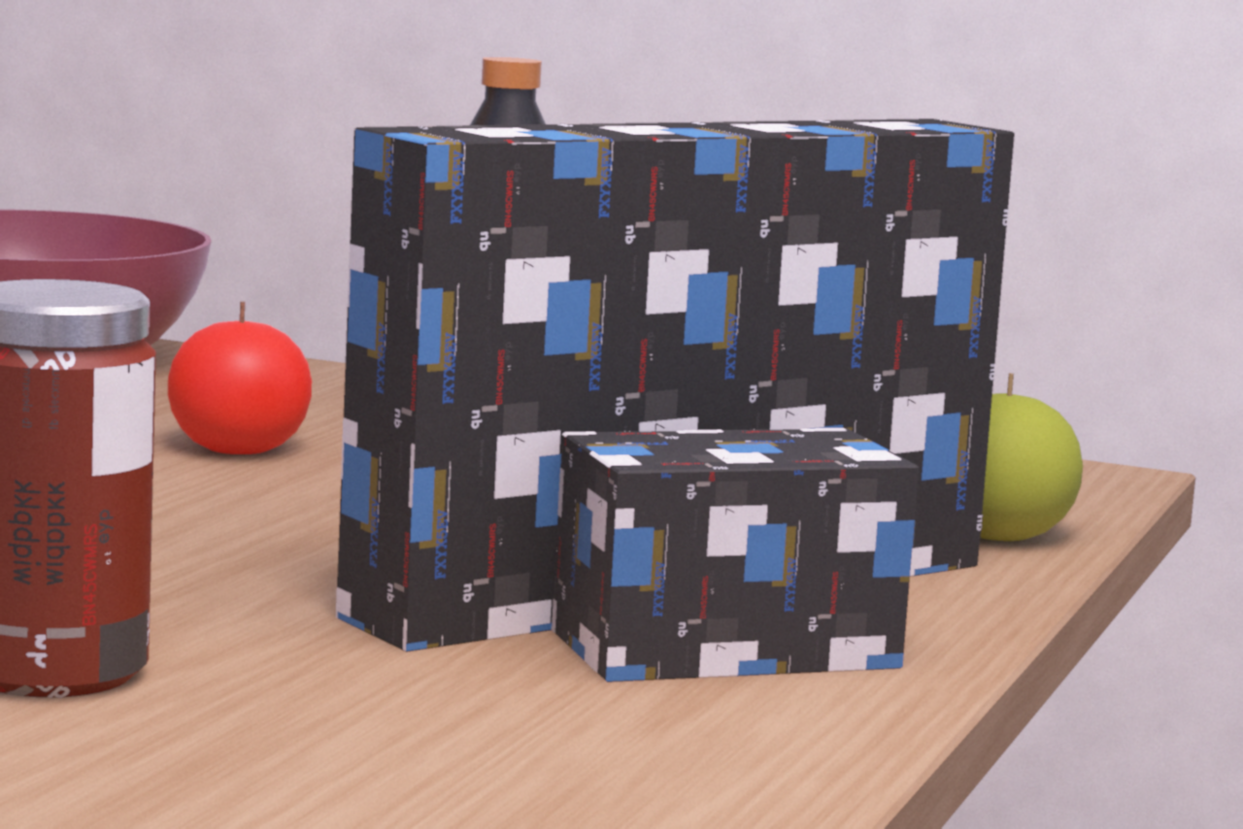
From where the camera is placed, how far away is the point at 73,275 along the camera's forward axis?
142.1 cm

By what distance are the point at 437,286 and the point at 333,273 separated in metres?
0.95

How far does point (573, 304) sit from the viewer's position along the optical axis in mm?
1034

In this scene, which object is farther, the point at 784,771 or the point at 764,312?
the point at 764,312

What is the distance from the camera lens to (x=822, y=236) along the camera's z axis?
110.2 centimetres

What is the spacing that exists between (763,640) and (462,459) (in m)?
0.13

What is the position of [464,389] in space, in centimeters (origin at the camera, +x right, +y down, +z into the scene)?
(-5.8, -0.9, 101.1)

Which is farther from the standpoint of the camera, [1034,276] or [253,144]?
[253,144]

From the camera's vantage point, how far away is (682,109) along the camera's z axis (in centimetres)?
182.3

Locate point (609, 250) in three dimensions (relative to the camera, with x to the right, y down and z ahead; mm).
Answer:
(-5, -62, 1039)

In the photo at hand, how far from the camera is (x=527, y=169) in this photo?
1009mm

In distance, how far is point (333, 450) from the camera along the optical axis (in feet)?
4.42

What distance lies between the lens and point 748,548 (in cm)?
100.3

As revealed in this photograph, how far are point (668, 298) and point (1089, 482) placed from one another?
38.9 cm

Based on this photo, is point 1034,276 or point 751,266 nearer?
point 751,266

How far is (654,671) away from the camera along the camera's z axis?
1.00 meters

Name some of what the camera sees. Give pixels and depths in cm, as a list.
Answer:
- jar (75, 486): 92.4 cm

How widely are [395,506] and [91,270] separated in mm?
464
